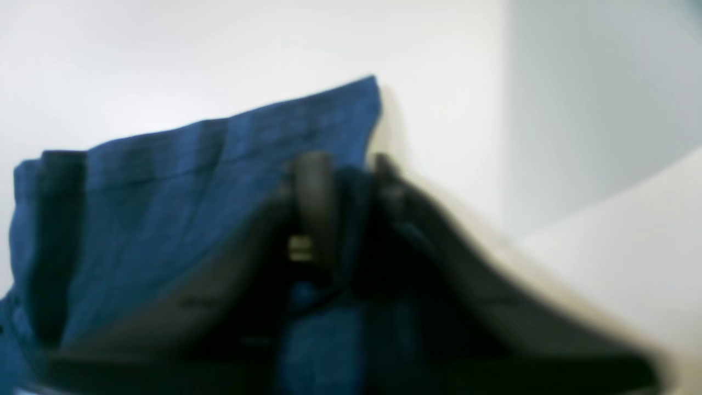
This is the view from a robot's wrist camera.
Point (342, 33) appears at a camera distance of 13.5 centimeters.
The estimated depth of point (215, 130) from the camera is 12.2 centimeters.
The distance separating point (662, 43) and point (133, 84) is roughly 23.5 centimeters.
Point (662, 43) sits 12.4 centimeters from the camera.
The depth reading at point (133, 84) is 14.0 centimeters.
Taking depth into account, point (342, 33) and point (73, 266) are 15.1 centimeters apart.
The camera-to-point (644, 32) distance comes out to 12.5 centimeters.
